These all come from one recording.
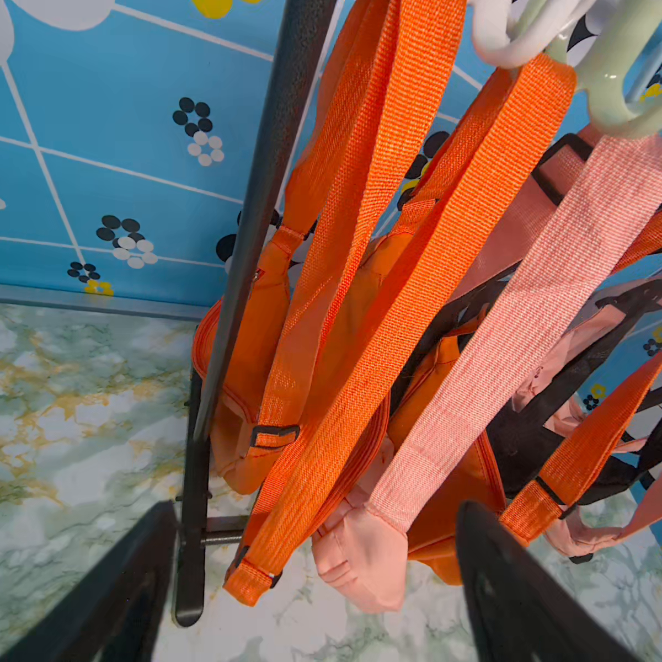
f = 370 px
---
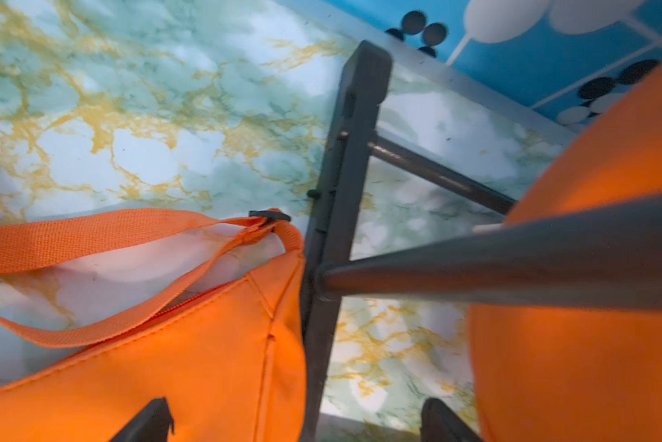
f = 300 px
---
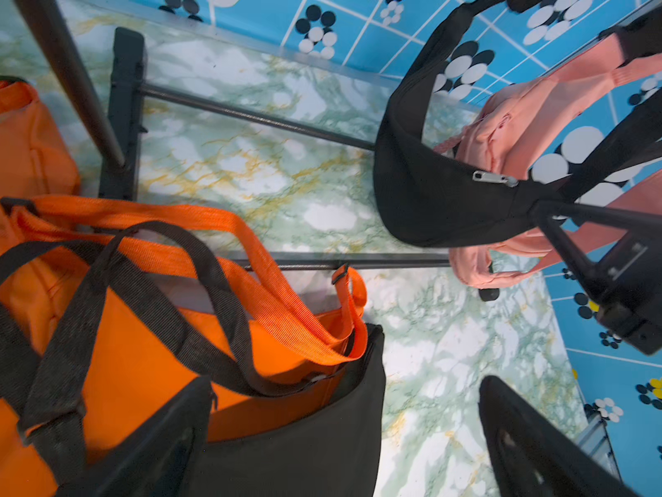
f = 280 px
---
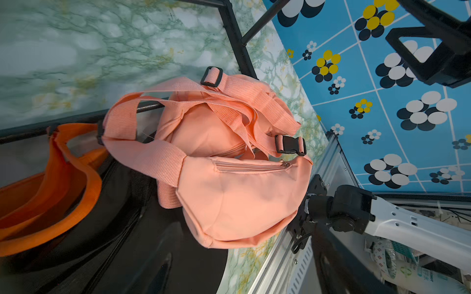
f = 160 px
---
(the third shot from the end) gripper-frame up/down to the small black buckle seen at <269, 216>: 2.2 cm up
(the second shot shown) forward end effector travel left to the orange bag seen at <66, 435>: 1.9 cm
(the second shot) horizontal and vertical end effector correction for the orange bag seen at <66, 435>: 9.6 cm left and 3.9 cm down
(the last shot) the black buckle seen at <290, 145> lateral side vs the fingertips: right
